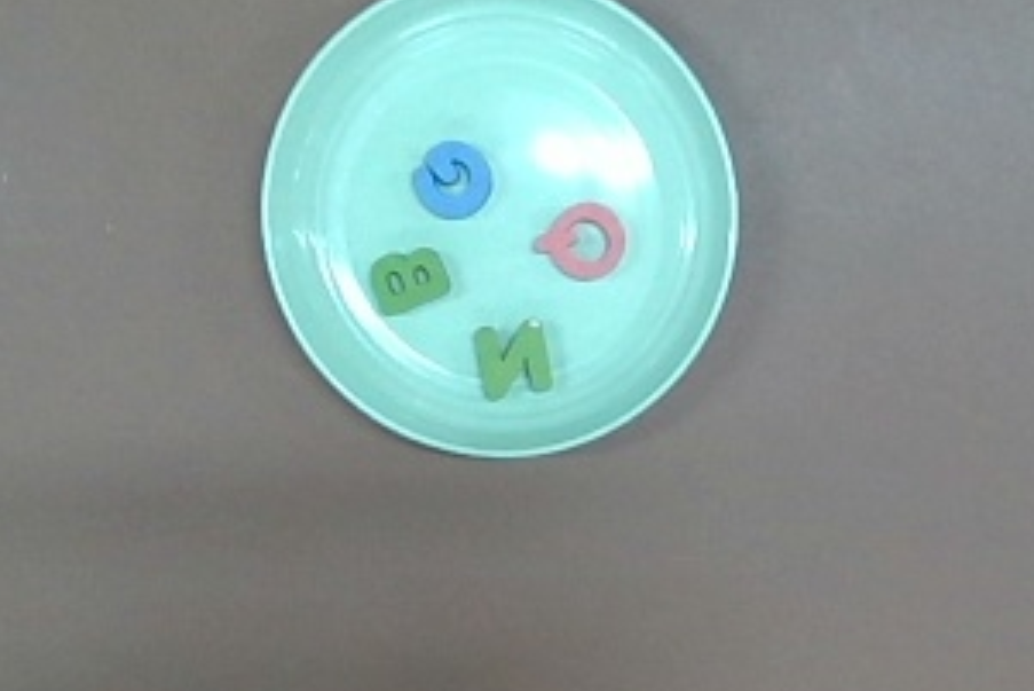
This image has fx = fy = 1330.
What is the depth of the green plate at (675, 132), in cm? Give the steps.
Actual size: about 19.8 cm
Edge pixels: (259, 214), (736, 214)
Apparent size = 736 - 259 = 477 px
Depth = focal length * actual size / apparent size = 1330 * 19.8 / 477 = 55.2 cm
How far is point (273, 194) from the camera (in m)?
0.550
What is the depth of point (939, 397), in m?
0.589
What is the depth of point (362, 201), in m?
0.570
